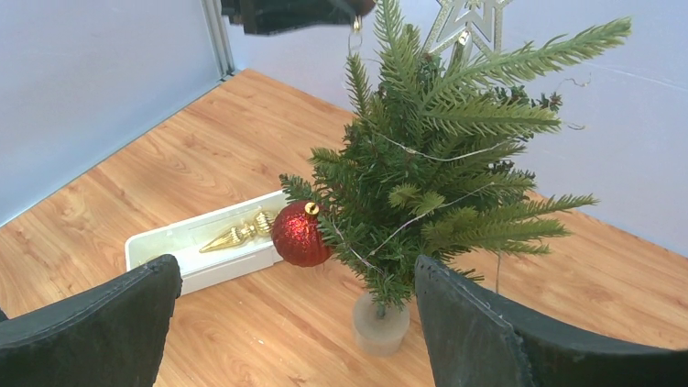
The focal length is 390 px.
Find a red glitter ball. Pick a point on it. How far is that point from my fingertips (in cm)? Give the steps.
Where the fingertips would meet: at (294, 265), depth ≈ 14.9 cm
Red glitter ball: at (296, 236), depth ≈ 32.1 cm
Forward = object depth − fingertip depth = 32.1 − 14.9 = 17.2 cm
Right of the fingertips ≈ -0.5 cm
Down from the fingertips ≈ -0.3 cm
Straight-line distance = √(forward² + right² + down²) = √(17.2² + (-0.5)² + (-0.3)²) = 17.2 cm
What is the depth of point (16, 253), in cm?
66.5
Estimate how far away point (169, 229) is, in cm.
60.7
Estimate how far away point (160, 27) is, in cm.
84.5
